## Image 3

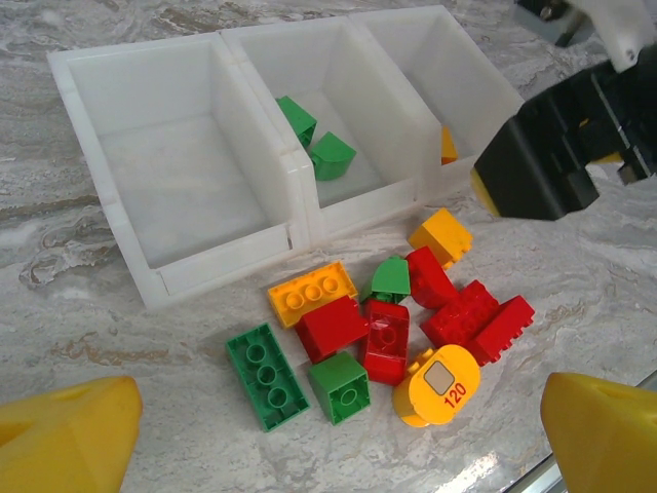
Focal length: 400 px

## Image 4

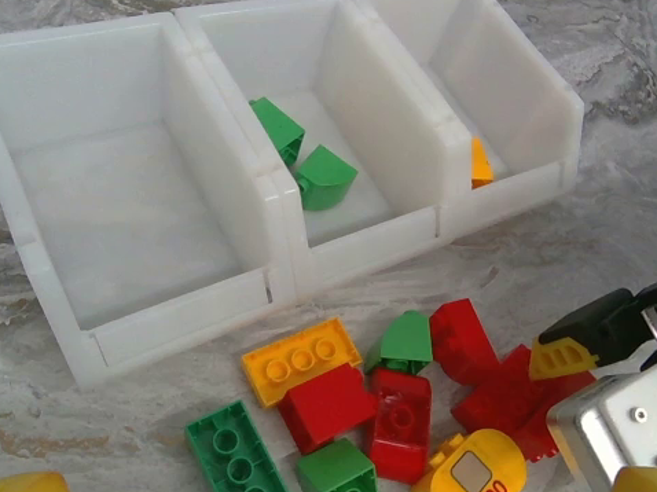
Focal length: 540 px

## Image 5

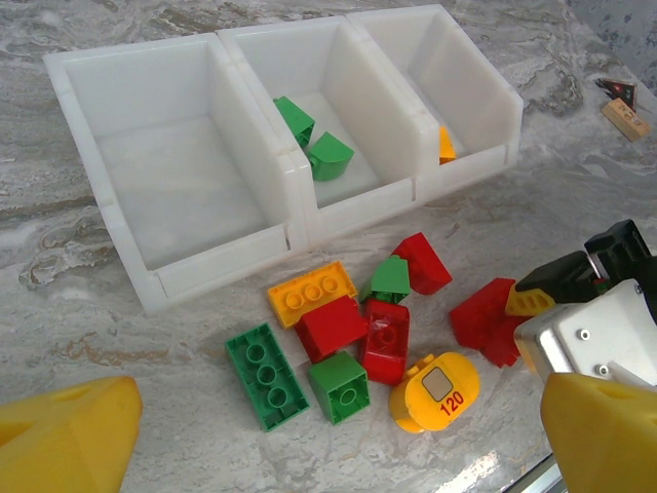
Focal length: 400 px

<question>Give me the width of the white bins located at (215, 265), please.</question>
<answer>Approx. 7.2 inches</answer>
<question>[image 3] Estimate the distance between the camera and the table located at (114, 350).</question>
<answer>Approx. 10.5 inches</answer>
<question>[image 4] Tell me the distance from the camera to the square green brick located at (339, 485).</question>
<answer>Approx. 10.4 inches</answer>
